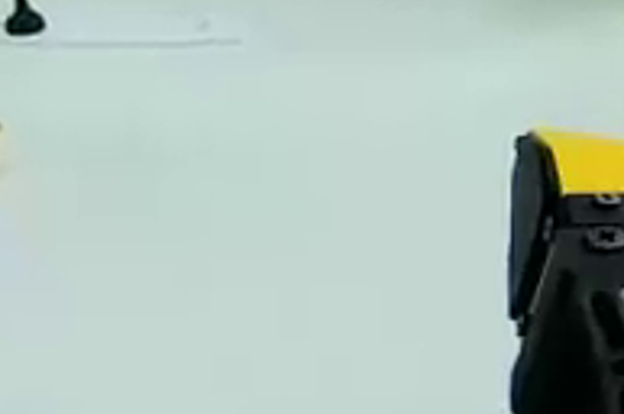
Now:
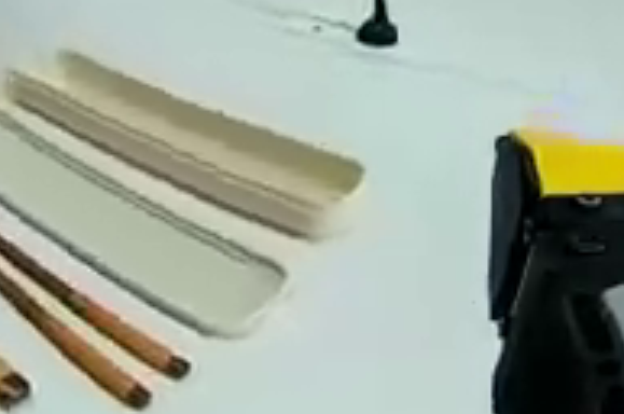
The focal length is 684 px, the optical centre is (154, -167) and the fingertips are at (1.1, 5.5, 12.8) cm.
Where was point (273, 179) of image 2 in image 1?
out of view
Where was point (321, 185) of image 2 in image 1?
out of view
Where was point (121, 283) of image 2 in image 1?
out of view
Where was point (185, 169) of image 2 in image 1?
out of view
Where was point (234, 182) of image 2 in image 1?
out of view
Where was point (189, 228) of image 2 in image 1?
out of view
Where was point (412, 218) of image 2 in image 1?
[68, 165]
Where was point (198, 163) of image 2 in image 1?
out of view
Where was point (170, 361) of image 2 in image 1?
out of view
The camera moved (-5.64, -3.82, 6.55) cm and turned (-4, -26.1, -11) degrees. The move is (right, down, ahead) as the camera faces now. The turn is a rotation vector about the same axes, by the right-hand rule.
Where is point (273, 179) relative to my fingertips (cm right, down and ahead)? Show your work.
Same point in image 1: out of view, so can't triangulate
Estimated depth ≈ 34.4 cm
Right of the camera ≈ 6.7 cm
Down from the camera ≈ 19.4 cm
Offset = (right, down, depth) - fingertips = (6.7, 19.4, 34.4) - (1.1, 5.5, 12.8) = (5.6, 13.9, 21.6) cm
Between the fingers? no
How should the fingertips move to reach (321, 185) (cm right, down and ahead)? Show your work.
Same point in image 1: out of view, so can't triangulate
Estimated depth ≈ 33.2 cm
Right of the camera ≈ 9.2 cm
Down from the camera ≈ 19.4 cm
Offset = (right, down, depth) - fingertips = (9.2, 19.4, 33.2) - (1.1, 5.5, 12.8) = (8.1, 13.9, 20.4) cm
Between the fingers? no
